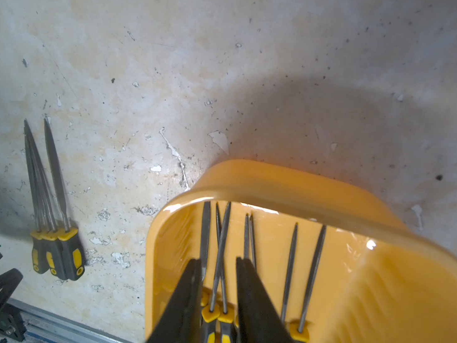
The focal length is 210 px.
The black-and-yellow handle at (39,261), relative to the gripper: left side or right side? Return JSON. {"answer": "left"}
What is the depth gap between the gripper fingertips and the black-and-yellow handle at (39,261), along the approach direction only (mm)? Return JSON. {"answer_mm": 106}
